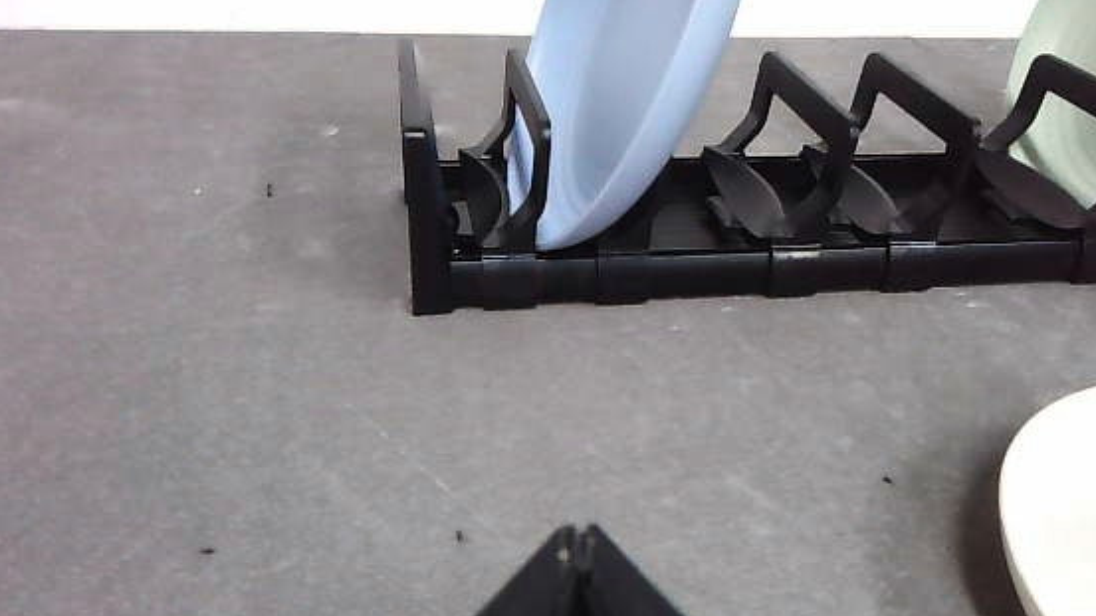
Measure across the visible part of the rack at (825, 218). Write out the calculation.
Actual span: about 11.2 cm
Edge pixels: (793, 65), (804, 293)
Span in pixels = sqrt((804 - 793)^2 + (293 - 65)^2) = 228 px
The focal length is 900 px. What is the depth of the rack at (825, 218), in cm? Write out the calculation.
Depth = focal length * actual span / span in pixels = 900 * 11.2 / 228 = 44.2 cm
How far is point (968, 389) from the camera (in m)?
0.358
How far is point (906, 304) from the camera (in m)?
0.409
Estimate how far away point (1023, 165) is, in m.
0.484
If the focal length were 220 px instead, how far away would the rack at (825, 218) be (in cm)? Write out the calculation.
Depth = focal length * actual span / span in pixels = 220 * 11.2 / 228 = 10.8 cm
